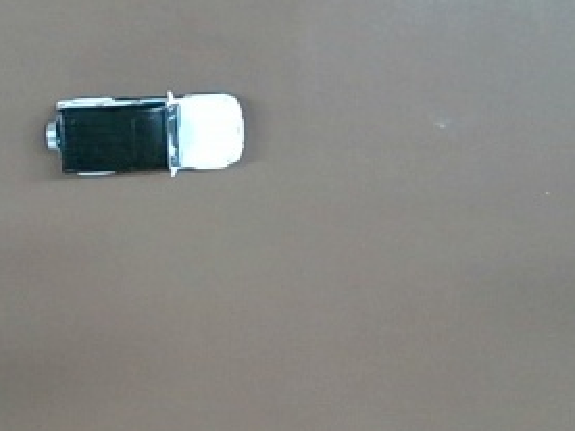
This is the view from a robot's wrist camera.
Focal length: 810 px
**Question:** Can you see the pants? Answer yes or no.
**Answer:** no

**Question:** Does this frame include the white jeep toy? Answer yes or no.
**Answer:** yes

